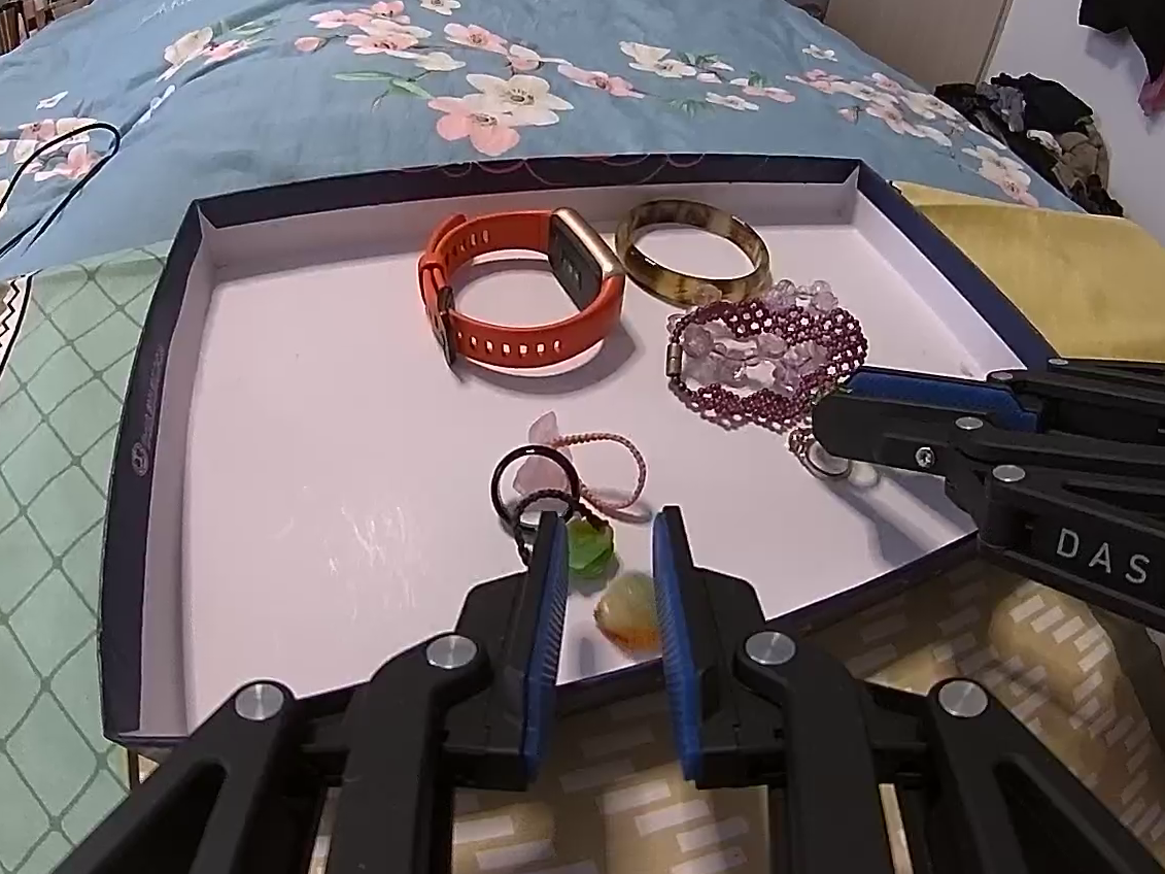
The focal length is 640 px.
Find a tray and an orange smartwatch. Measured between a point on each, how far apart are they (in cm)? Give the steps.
Tray: at (300, 505), depth ≈ 15.1 cm
Orange smartwatch: at (586, 268), depth ≈ 20.7 cm
Gap across the image ≈ 10.1 cm
Depth gap = 20.7 - 15.1 = 5.6 cm
Distance = sqrt(gap across the image^2 + depth gap^2) = sqrt(10.1^2 + 5.6^2) = 11.5 cm
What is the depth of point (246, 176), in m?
0.36
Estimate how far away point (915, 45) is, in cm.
185.6
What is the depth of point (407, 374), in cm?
18.9
